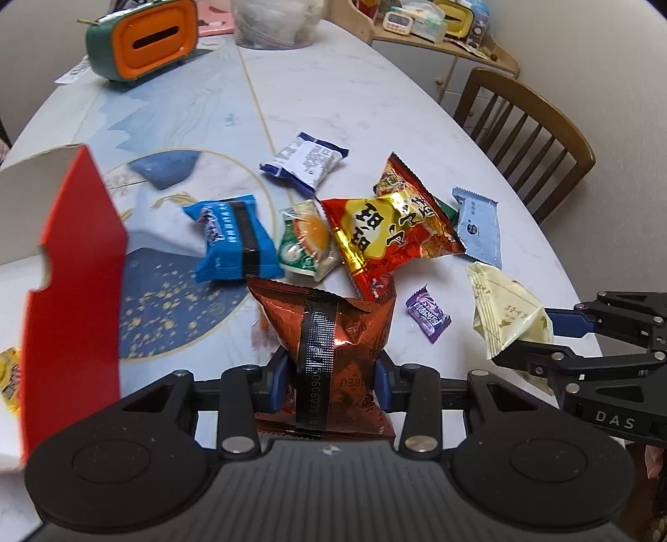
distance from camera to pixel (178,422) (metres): 0.066
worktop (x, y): (354,96)
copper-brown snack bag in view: True.
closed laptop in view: False.
